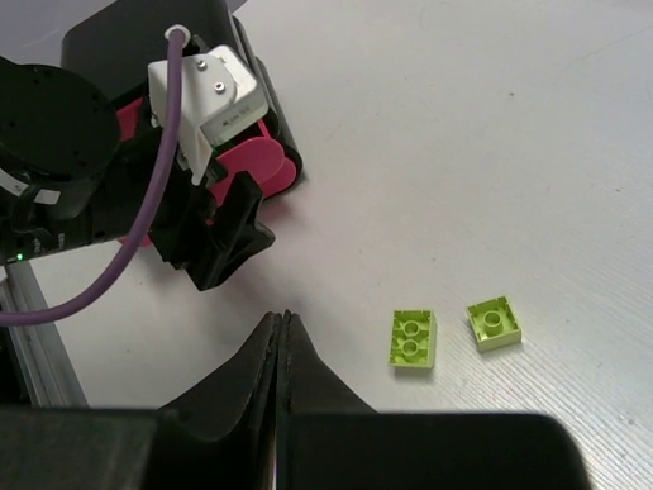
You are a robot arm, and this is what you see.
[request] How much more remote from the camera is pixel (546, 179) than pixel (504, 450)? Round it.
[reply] By about 0.42 metres.
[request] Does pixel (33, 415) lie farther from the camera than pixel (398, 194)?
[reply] No
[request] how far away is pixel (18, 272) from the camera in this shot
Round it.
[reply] Estimated at 0.65 metres.
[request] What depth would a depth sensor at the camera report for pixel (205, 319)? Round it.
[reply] About 0.50 metres.
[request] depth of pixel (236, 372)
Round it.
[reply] Roughly 0.09 metres from the viewpoint.
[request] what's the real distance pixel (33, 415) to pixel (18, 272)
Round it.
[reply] Best guess: 0.73 metres.
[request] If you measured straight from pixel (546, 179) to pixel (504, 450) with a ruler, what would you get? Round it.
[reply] I'd say 0.46 metres.
